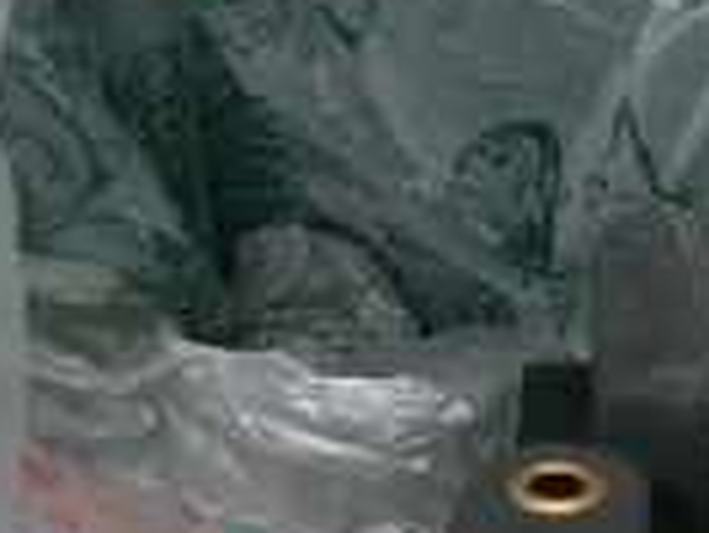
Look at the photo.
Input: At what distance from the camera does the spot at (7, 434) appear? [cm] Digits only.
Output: 27.2
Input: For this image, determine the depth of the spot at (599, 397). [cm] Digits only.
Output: 8.3
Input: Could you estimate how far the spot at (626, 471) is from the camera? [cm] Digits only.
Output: 7.3
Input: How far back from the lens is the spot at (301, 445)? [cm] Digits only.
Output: 28.3
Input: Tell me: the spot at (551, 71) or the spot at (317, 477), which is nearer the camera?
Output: spot at (551, 71)
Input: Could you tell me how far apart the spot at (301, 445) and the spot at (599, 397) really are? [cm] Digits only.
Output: 20.5
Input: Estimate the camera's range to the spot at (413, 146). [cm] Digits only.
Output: 26.2
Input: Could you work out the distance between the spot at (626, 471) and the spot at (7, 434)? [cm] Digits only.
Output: 22.0
